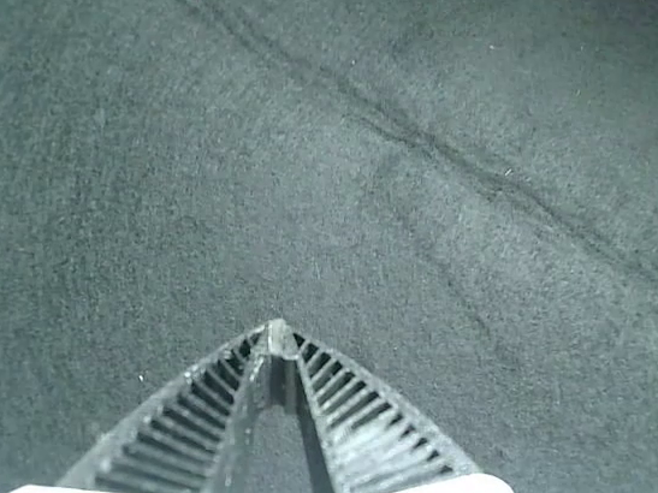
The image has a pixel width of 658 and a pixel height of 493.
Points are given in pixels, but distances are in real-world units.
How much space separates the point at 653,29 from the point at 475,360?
15.7cm

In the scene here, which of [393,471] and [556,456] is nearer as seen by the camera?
[393,471]

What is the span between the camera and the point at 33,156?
0.171 m

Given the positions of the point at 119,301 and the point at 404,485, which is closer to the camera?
the point at 404,485

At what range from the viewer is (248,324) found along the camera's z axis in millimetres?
161

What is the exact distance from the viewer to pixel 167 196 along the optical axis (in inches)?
6.77

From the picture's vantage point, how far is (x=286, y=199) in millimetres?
176

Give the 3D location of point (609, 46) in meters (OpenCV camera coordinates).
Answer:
(0.108, -0.077, 0.213)

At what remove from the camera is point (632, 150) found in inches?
7.76

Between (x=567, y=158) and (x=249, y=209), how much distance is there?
4.41 inches

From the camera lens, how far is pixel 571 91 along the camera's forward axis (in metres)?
0.203

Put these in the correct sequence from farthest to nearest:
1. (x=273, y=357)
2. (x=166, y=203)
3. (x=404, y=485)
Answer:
(x=166, y=203) > (x=273, y=357) > (x=404, y=485)

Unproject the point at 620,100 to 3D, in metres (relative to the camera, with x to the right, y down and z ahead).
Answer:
(0.108, -0.054, 0.204)

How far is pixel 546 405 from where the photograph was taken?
0.534ft

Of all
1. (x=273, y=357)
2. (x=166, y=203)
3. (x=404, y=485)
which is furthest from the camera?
(x=166, y=203)

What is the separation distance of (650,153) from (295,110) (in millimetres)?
128

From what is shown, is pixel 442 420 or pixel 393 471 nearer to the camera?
pixel 393 471

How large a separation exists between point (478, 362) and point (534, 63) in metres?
0.116

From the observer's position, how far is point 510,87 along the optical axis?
7.90 inches

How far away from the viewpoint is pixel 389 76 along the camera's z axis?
0.645ft

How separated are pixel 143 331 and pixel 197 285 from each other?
2.0cm

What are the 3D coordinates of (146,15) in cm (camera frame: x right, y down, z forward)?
(-6.4, -8.1, 19.3)

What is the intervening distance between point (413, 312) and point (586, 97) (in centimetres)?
10.7
